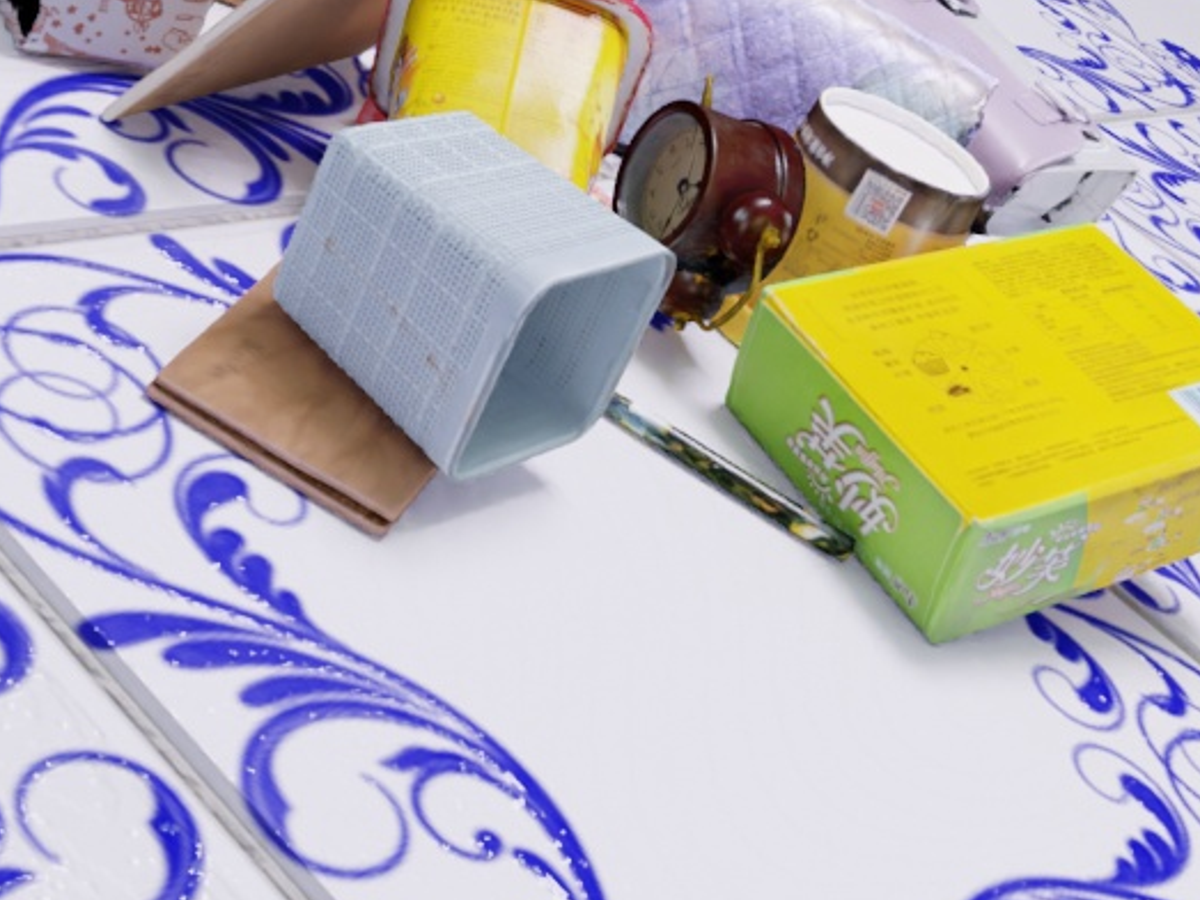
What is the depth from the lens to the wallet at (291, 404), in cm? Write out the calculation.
Edges: (206, 328), (387, 533)
True size across the view ≈ 10.0 cm
Apparent size = √((387 − 206)² + (533 − 328)²) = 273 px
Focal length ≈ 2110 px
Depth = focal length × true size / apparent size = 2110 × 10.0 / 273 = 77.3 cm
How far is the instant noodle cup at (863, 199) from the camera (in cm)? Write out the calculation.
Edges: (763, 285), (989, 177)
True size across the view ≈ 12.1 cm
Apparent size = √((989 − 763)² + (285 − 177)²) = 250 px
Depth = focal length × true size / apparent size = 2110 × 12.1 / 250 = 102.1 cm
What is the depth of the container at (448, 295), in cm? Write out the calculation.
Edges: (308, 193), (610, 399)
True size across the view ≈ 13.4 cm
Apparent size = √((610 − 308)² + (399 − 193)²) = 366 px
Depth = focal length × true size / apparent size = 2110 × 13.4 / 366 = 77.3 cm
